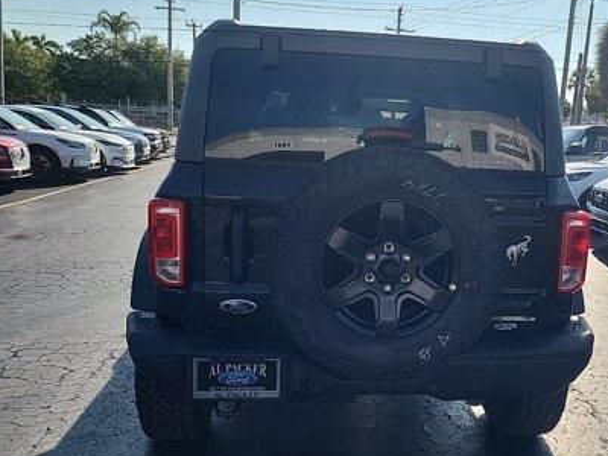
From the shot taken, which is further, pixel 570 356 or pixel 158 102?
pixel 158 102

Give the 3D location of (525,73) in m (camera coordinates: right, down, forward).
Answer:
(1.04, -0.73, 2.96)

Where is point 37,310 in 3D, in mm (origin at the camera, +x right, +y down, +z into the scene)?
(-2247, 711, 5718)

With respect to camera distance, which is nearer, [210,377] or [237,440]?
[210,377]

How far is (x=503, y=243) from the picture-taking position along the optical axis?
109 inches

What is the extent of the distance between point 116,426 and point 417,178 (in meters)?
2.24

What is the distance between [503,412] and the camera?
332 cm

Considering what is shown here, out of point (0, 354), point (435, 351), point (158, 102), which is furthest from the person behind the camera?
point (158, 102)

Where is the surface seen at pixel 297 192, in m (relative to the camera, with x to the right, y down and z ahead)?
(-0.02, -0.13, 2.45)

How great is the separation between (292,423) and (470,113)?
1972mm

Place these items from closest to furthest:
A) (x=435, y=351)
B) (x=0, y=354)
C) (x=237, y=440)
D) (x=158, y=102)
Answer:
(x=435, y=351) < (x=237, y=440) < (x=0, y=354) < (x=158, y=102)

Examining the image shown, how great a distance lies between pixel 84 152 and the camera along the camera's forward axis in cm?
1538

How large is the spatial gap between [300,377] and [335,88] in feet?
4.23

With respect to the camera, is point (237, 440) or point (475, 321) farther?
point (237, 440)

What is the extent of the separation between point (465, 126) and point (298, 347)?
1.28m

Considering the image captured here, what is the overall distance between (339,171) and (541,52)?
1293mm

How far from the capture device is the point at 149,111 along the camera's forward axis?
56.0m

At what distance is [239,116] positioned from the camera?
2842mm

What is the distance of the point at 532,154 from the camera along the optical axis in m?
2.88

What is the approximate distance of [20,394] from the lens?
4.01m

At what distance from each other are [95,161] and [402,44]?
14.0m

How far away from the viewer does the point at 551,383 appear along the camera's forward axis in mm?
2687

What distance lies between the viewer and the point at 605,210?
8.53 meters
